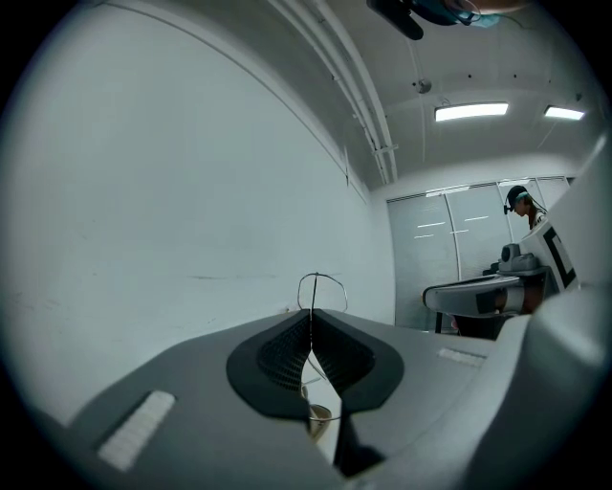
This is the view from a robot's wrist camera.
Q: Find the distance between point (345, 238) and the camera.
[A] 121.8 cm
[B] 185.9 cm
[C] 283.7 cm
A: A
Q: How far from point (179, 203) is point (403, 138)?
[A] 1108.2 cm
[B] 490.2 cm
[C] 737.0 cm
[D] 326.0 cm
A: D
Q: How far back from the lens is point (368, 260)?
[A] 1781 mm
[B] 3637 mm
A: A
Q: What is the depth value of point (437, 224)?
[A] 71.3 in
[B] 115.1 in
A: A
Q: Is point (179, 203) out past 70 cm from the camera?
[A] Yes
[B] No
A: B
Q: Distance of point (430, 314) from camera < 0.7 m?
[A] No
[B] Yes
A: A
